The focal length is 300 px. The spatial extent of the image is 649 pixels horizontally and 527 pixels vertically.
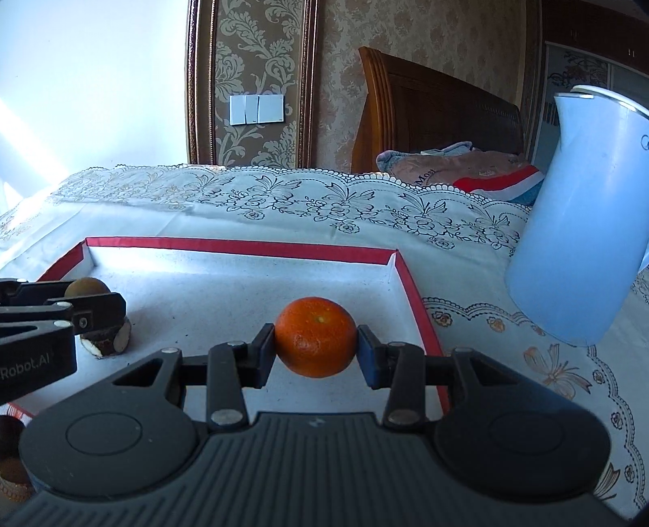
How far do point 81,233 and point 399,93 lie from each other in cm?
113.8

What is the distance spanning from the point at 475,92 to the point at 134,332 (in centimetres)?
189.5

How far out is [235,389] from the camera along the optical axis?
6.8cm

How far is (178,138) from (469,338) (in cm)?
84.0

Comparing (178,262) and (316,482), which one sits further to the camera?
(178,262)

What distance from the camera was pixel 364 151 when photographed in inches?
43.55

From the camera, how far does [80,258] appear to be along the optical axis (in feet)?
0.793

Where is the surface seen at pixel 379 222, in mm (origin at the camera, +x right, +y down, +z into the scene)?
(84, -44, 385)

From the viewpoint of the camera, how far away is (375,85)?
3.157 feet

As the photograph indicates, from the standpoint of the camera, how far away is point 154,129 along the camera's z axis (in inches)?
28.10

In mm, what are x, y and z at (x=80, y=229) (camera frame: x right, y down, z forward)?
(-331, -38, 332)

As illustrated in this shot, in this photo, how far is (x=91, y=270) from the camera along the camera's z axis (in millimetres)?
255

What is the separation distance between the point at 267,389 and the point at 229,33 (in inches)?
34.64

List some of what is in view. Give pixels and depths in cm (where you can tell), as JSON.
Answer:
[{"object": "brown fruit", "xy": [87, 289]}, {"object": "tray", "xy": [239, 246], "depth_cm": 25.9}, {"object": "lace tablecloth", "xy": [284, 191]}, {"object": "pale blue kettle", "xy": [588, 219]}]

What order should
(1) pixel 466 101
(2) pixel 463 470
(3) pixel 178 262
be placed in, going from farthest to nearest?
(1) pixel 466 101
(3) pixel 178 262
(2) pixel 463 470

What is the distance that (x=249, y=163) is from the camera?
902 millimetres

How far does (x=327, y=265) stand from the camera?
0.261m
